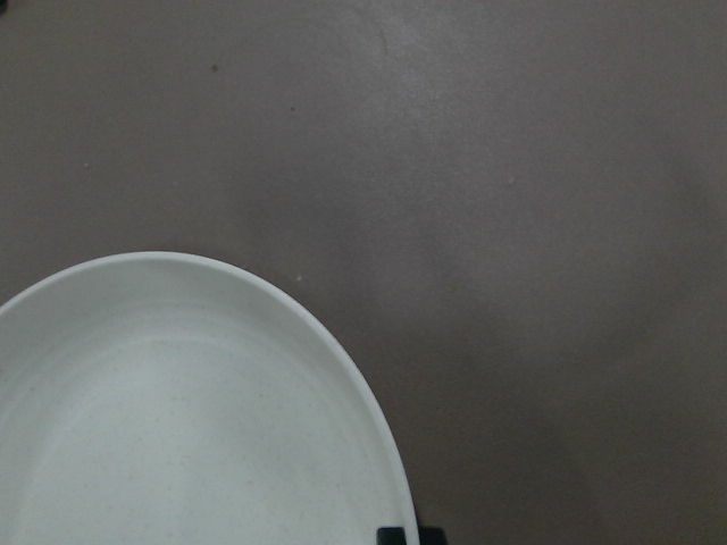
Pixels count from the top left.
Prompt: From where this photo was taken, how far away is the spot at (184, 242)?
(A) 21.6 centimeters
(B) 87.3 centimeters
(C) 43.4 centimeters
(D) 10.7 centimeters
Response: A

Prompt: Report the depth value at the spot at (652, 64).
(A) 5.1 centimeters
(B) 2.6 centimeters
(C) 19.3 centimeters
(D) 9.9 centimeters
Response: C

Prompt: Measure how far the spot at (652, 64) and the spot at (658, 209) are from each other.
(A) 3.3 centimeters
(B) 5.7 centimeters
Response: B

